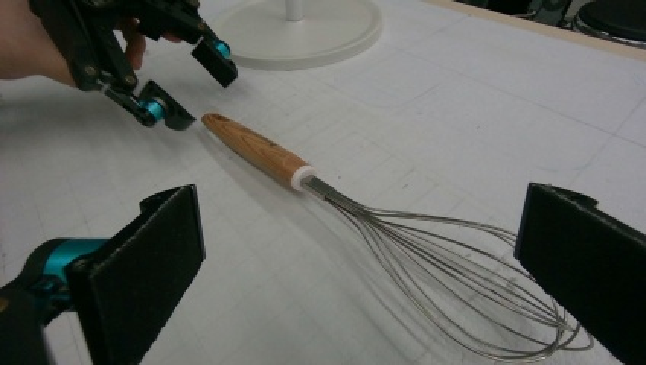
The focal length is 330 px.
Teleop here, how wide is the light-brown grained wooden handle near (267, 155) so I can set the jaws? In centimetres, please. 1.9 centimetres
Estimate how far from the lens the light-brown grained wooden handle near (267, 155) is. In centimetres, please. 21.5 centimetres
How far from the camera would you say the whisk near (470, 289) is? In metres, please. 0.166 metres
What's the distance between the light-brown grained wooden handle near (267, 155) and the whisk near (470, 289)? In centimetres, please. 14.0 centimetres
